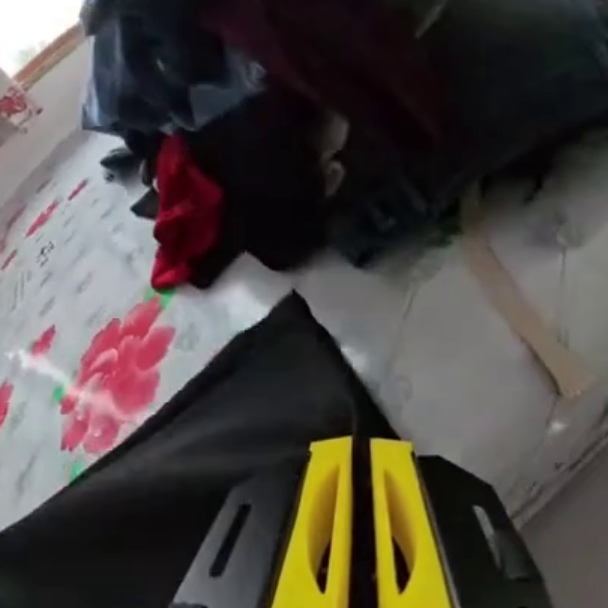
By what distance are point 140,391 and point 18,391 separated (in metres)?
0.357

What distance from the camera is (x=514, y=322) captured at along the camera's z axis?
0.982 ft

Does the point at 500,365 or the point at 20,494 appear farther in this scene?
the point at 20,494

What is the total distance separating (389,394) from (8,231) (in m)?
1.646

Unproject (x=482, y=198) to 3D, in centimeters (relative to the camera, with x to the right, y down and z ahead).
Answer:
(16.6, -10.9, 39.1)

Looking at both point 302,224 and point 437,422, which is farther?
point 302,224

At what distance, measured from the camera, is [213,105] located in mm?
419

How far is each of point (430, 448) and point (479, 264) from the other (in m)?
0.169

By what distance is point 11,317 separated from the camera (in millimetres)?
850

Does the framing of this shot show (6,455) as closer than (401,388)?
No

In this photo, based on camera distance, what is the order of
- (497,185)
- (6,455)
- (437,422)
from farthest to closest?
(6,455) > (497,185) > (437,422)

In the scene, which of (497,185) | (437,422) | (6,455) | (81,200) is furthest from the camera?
(81,200)

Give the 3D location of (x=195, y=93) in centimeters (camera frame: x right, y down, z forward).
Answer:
(-11.1, -22.5, 42.6)

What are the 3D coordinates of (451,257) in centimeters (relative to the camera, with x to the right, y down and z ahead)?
(12.7, -4.6, 36.6)

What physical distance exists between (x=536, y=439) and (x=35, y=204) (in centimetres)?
165.8

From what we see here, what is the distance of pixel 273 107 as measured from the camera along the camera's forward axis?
15.03 inches

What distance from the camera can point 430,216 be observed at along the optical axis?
1.205 ft

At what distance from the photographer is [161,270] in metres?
0.544

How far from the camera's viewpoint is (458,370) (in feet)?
0.964

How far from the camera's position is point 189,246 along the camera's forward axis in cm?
51.3

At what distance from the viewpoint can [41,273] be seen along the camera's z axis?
886 mm

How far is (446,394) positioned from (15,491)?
0.566 metres

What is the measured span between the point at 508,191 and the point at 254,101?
247 mm
